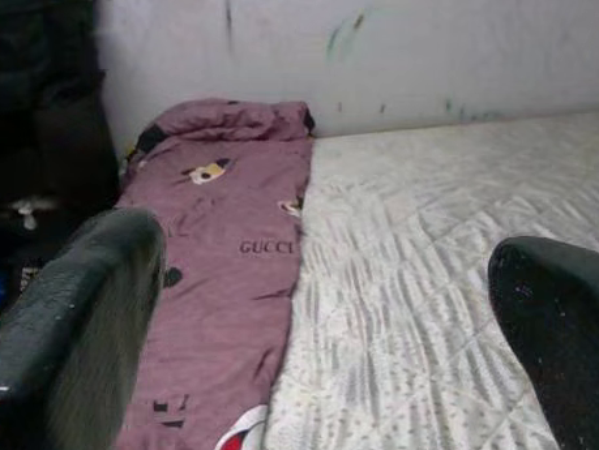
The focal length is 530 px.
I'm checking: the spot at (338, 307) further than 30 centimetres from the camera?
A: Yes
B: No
A
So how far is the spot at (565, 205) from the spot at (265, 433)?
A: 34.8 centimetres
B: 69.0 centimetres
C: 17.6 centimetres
B
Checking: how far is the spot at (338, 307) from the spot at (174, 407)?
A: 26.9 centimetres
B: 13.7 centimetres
A
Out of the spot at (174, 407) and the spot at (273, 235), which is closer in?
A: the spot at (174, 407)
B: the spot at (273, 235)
A
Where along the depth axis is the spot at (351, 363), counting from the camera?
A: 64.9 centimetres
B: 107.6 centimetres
A
